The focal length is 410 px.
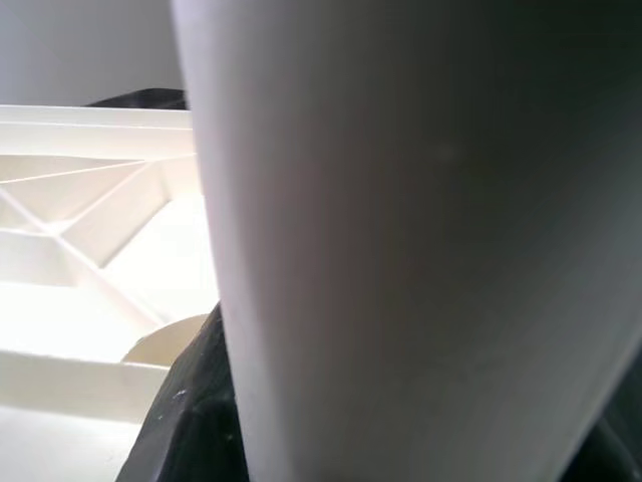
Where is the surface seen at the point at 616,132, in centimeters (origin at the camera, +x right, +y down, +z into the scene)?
(3.3, -1.2, 4.5)

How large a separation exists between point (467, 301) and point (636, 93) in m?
0.029

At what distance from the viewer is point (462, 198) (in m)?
0.045

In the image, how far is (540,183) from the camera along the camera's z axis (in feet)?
0.146

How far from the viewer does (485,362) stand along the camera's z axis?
0.178 ft

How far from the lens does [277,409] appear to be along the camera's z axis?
0.201 ft

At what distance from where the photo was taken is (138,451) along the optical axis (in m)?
0.060

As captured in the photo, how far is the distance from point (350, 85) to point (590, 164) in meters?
0.028

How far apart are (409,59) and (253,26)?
19mm

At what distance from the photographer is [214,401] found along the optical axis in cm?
6.0

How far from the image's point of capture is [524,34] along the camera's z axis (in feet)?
0.133

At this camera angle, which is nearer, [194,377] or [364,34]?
[364,34]

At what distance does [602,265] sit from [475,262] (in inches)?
0.67

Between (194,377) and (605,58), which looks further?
(194,377)

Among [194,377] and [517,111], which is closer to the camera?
[517,111]

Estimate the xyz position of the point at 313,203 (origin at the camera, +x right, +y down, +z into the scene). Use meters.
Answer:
(-0.001, -0.004, 0.050)

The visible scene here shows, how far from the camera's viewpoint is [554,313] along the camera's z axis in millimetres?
53

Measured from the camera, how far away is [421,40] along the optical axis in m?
0.042

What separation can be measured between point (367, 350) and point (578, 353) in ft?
0.103

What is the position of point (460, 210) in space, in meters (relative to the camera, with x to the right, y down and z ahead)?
(0.016, -0.003, 0.045)

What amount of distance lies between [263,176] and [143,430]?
0.150ft
